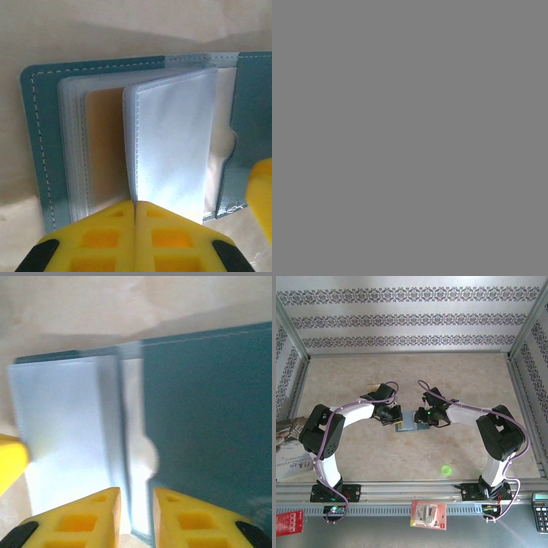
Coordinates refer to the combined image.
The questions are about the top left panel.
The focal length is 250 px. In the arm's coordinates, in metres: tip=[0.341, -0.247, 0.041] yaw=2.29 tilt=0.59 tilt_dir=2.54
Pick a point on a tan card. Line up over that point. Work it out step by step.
Tan card: pixel (103, 151)
Going straight down, the gripper lands at: (122, 200)
Error right in the picture ~ -0.007 m
Error up in the picture ~ 0.024 m
Picture right, in the arm's axes = (cos(yaw), sin(yaw)) = (cos(2.29), sin(2.29)) = (-0.659, 0.752)
Picture up, in the arm's axes = (-sin(yaw), cos(yaw)) = (-0.752, -0.659)
Move = error right * picture right + error up * picture up = -0.007 * (-0.659, 0.752) + 0.024 * (-0.752, -0.659) = (-0.013, -0.021) m
New position = tip + move = (0.341, -0.247) + (-0.013, -0.021) = (0.328, -0.268) m
Length of the move = sqrt((-0.013)**2 + (-0.021)**2) = 0.025 m
Lined up already (within 0.02 m)? 0.025 >= 0.02, so no
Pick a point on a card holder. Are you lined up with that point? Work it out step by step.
Card holder: pixel (41, 141)
Going straight down, the gripper lands at: (122, 200)
Error right in the picture ~ -0.025 m
Error up in the picture ~ 0.027 m
Picture right, in the arm's axes = (cos(yaw), sin(yaw)) = (cos(2.29), sin(2.29)) = (-0.659, 0.752)
Picture up, in the arm's axes = (-sin(yaw), cos(yaw)) = (-0.752, -0.659)
Move = error right * picture right + error up * picture up = -0.025 * (-0.659, 0.752) + 0.027 * (-0.752, -0.659) = (-0.004, -0.037) m
New position = tip + move = (0.341, -0.247) + (-0.004, -0.037) = (0.337, -0.284) m
Length of the move = sqrt((-0.004)**2 + (-0.037)**2) = 0.037 m
Lined up (within 0.02 m)? 0.037 >= 0.02, so no
